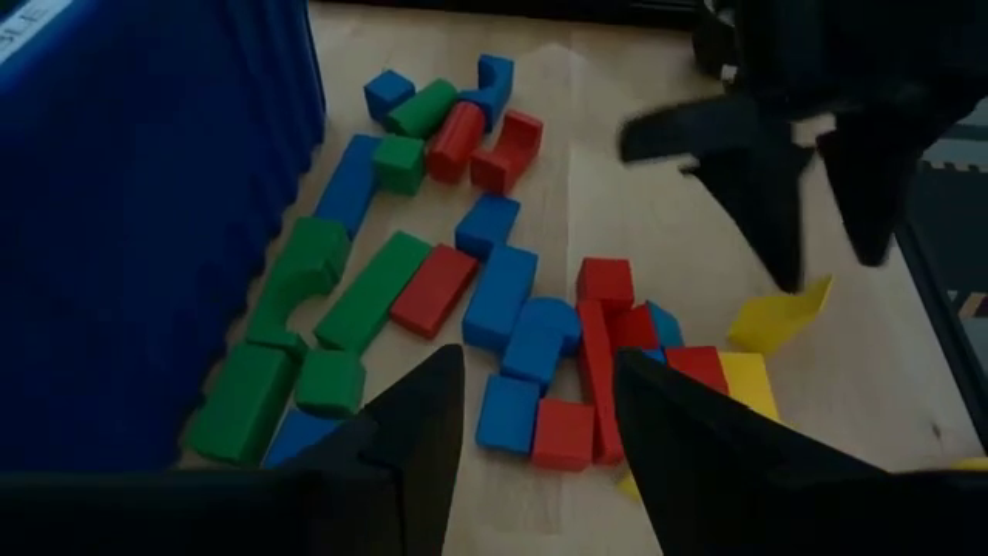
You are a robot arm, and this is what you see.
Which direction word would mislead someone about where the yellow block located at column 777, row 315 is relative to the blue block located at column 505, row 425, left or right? left
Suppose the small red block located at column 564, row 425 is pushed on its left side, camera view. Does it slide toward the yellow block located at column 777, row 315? yes
